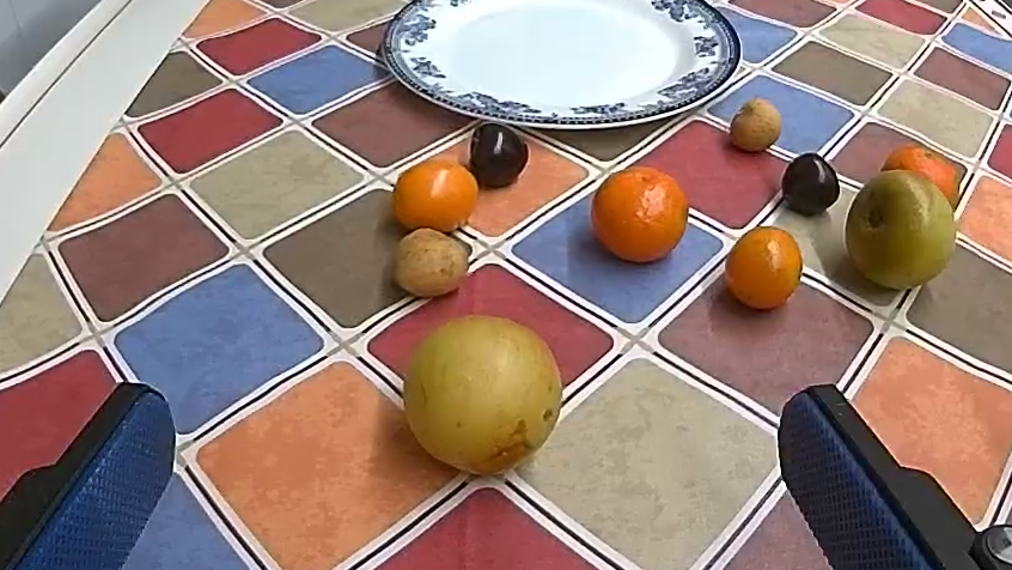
In this picture, the yellow pear near (483, 394) is positioned, with respect to the green pear near (900, 226), to the left.
the on-screen vertical direction for getting the green pear near (900, 226) to the yellow pear near (483, 394) is down
